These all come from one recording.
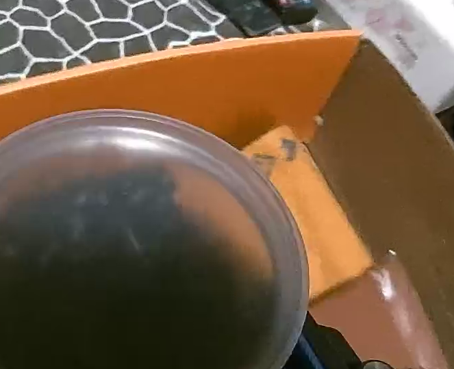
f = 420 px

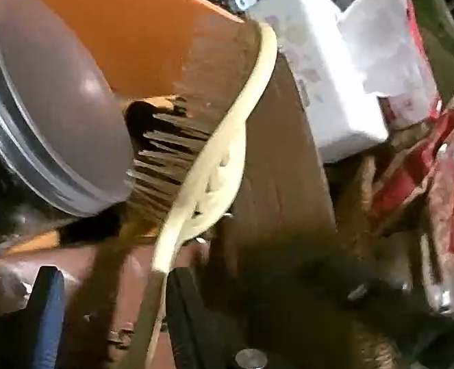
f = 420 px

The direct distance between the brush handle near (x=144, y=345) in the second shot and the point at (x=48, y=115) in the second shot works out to 8 centimeters.
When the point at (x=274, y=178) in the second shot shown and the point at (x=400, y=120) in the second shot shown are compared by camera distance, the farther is the point at (x=400, y=120) in the second shot shown.
